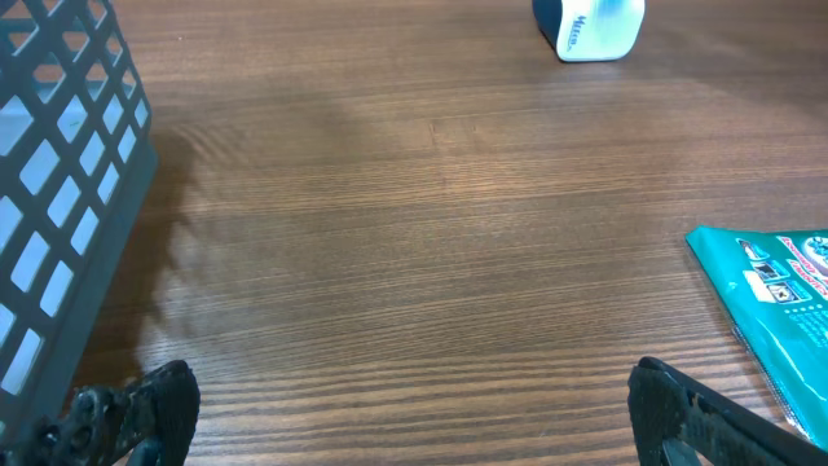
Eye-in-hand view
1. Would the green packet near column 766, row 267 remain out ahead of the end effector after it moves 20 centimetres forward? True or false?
False
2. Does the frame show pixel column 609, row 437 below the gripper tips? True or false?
True
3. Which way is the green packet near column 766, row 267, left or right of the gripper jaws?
Right
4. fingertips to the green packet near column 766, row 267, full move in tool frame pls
Right: 22.5 centimetres, down: 6.3 centimetres, forward: 15.9 centimetres
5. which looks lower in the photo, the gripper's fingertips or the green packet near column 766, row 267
The gripper's fingertips
